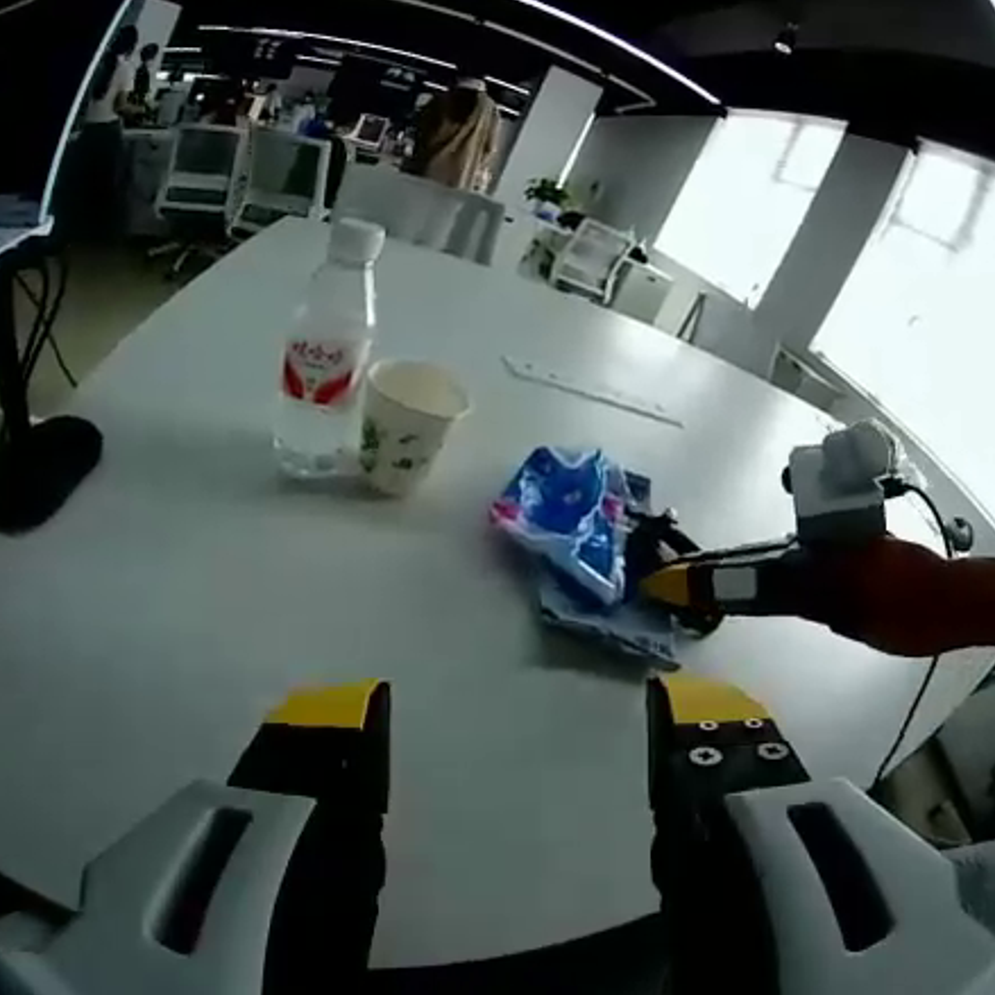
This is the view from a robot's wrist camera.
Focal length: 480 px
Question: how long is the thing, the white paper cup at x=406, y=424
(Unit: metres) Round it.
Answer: 0.09

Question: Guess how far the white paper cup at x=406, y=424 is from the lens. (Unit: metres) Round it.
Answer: 0.29

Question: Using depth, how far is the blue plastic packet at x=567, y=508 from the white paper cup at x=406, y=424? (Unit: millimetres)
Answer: 139

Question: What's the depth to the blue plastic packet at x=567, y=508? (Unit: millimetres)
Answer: 361

